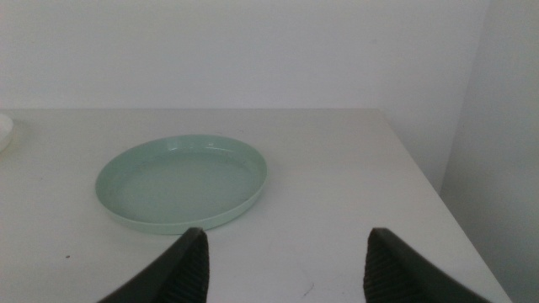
* **end effector to the green bowl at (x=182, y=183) axial (m):** 0.30
* **lateral correction for the green bowl:** left
